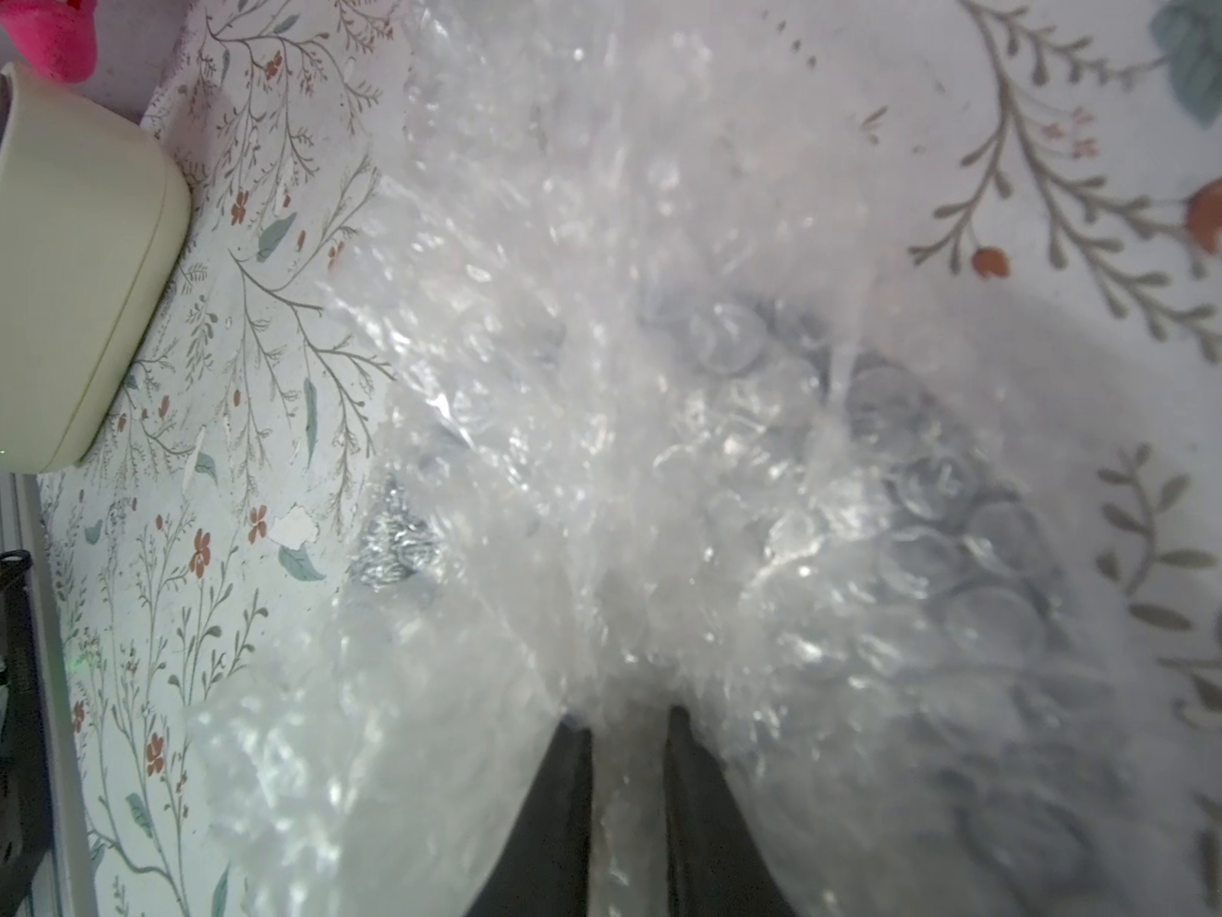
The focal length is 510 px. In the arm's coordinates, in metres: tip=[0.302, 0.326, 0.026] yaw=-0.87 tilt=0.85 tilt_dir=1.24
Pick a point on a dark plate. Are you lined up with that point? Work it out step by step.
Dark plate: at (935, 491)
Spot straight below the gripper: (639, 738)
Gap right in the image ≈ 0.053 m
Gap up in the image ≈ 0.041 m
Image right, in the arm's axes = (cos(yaw), sin(yaw)) = (cos(-0.87), sin(-0.87)) = (0.645, -0.764)
Image up, in the arm's axes = (-sin(yaw), cos(yaw)) = (0.764, 0.645)
Move = gap right · image right + gap up · image up = 0.053 · (0.645, -0.764) + 0.041 · (0.764, 0.645) = (0.066, -0.014) m
New position = tip + move = (0.302, 0.326) + (0.066, -0.014) = (0.368, 0.312) m
Distance to move = √(0.066² + (-0.014)²) = 0.067 m
Lined up (within 0.02 m)? 0.067 ≥ 0.02, so no
